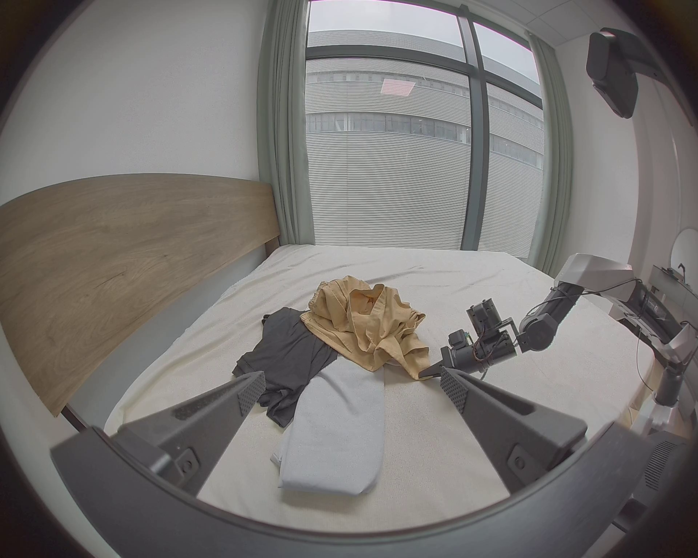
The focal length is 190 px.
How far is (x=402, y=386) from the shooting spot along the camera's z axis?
0.361m

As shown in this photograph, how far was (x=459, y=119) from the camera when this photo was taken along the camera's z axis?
1142 mm

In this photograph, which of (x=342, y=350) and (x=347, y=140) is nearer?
(x=342, y=350)

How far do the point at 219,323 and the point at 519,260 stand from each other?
1952mm

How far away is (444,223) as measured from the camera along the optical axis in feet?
4.935

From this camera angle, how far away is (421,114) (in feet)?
3.770

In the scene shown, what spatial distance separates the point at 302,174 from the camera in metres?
1.192

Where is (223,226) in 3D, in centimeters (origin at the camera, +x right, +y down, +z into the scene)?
(-55.4, -23.2, 73.2)

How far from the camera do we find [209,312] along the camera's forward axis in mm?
556

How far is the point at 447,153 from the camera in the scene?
1270 millimetres

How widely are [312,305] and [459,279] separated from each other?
2.427 feet

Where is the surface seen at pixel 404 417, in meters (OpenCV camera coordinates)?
(0.105, 0.260, 0.294)

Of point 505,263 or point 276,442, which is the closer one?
point 276,442

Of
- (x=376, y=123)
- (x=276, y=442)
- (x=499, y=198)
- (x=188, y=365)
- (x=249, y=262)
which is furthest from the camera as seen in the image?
(x=499, y=198)

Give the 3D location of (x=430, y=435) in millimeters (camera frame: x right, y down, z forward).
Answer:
(145, 277, 254)

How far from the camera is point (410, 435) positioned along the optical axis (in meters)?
0.261

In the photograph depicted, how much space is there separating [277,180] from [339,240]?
2.179 feet

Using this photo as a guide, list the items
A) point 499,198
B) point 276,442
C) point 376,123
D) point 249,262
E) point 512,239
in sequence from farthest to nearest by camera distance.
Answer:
point 512,239 > point 499,198 > point 376,123 > point 249,262 > point 276,442

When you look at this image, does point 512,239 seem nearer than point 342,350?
No

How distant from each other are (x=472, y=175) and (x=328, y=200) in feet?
4.088

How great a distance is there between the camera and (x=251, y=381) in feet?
0.262

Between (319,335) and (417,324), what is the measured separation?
25.3 centimetres

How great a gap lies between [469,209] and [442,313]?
51.64 inches
